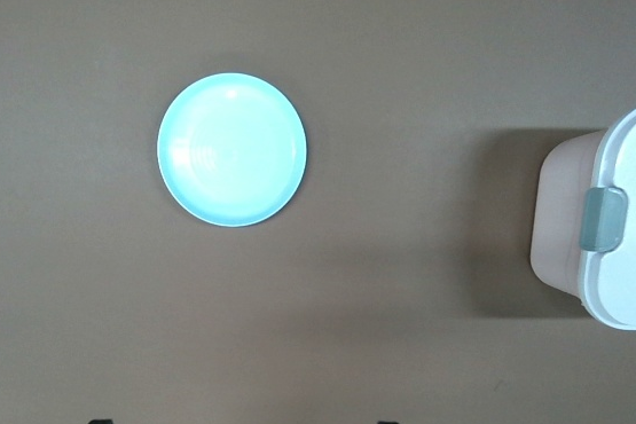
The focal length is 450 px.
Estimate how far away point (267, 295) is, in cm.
60.6
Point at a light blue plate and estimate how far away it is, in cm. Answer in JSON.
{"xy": [232, 144], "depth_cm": 56.2}
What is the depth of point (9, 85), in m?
0.54
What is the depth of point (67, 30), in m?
0.54
